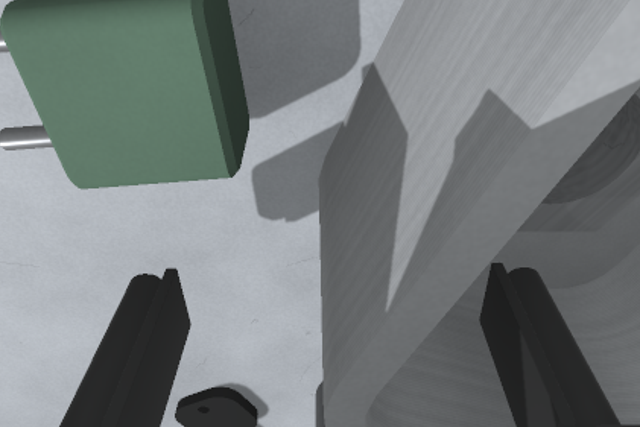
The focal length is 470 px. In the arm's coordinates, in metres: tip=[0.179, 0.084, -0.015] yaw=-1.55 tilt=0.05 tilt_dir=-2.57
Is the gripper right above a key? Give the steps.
Key: pixel (224, 420)
Going straight down, the gripper lands at: (330, 228)
Offset right in the image ≈ -0.039 m
Offset up in the image ≈ -0.082 m
Image right, in the arm's axes = (cos(yaw), sin(yaw)) = (cos(-1.55), sin(-1.55)) = (0.021, -1.000)
Image up, in the arm's axes = (-sin(yaw), cos(yaw)) = (1.000, 0.021)
Move = offset right × image right + offset up × image up = -0.039 × (0.021, -1.000) + (-0.082) × (1.000, 0.021) = (-0.083, 0.037) m
New position = tip + move = (0.179, 0.084) + (-0.083, 0.037) = (0.096, 0.121) m
Length of the move = √((-0.083)² + 0.037²) = 0.091 m
Lined up (within 0.02 m)? 0.091 ≥ 0.02, so no
